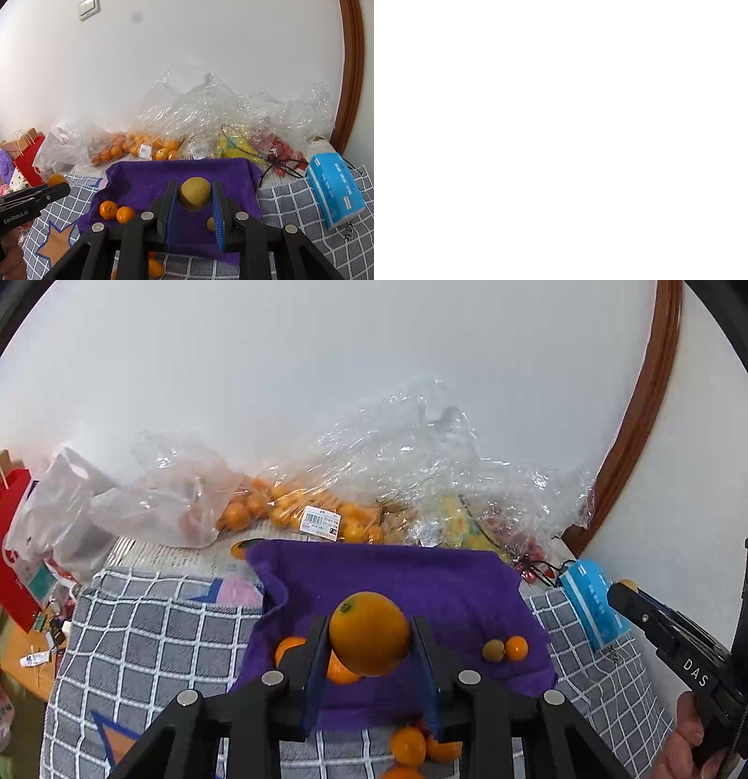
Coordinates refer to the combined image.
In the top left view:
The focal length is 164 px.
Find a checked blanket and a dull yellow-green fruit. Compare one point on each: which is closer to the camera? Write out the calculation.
Checked blanket: at (297, 201), depth: about 27.1 cm
Dull yellow-green fruit: at (195, 193), depth: about 11.0 cm
Compare the depths: 11.0 < 27.1
Closer: dull yellow-green fruit
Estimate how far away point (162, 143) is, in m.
0.452
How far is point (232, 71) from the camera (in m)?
0.395
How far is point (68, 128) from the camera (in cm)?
36.2
